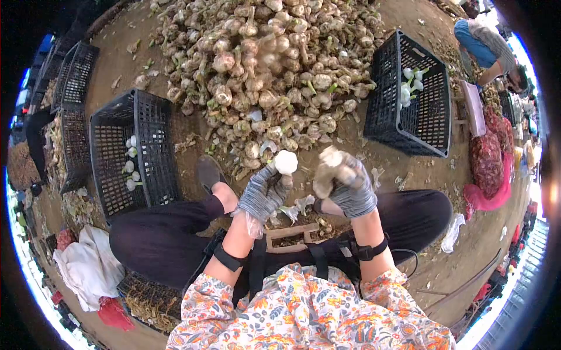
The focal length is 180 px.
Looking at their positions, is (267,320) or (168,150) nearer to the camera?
(267,320)

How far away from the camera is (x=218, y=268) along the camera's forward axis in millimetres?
298

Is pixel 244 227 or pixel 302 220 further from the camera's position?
pixel 302 220

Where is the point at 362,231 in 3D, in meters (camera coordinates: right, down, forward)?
(0.158, 0.103, 0.304)

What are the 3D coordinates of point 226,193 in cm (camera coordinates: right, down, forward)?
(-17.5, 5.2, 57.7)

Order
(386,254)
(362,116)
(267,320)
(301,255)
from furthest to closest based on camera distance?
(362,116), (301,255), (386,254), (267,320)

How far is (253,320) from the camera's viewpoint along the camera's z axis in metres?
0.198

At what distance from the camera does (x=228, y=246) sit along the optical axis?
0.315 metres

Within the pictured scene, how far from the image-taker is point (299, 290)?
0.257m

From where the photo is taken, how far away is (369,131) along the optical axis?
627 millimetres

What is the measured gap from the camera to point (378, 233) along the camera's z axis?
296 millimetres

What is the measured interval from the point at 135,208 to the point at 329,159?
0.852 metres

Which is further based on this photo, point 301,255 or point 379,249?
point 301,255

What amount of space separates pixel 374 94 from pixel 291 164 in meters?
0.545

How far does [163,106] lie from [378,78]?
0.873 m

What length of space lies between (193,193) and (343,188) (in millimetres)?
577

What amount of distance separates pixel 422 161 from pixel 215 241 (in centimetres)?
93.0

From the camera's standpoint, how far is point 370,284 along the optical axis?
299 millimetres

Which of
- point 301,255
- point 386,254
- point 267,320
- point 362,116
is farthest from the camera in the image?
point 362,116

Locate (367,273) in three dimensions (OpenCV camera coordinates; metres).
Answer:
(0.186, 0.204, 0.309)

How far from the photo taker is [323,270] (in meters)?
0.353

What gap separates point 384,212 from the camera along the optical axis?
14.60 inches

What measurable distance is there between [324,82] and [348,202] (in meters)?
0.403
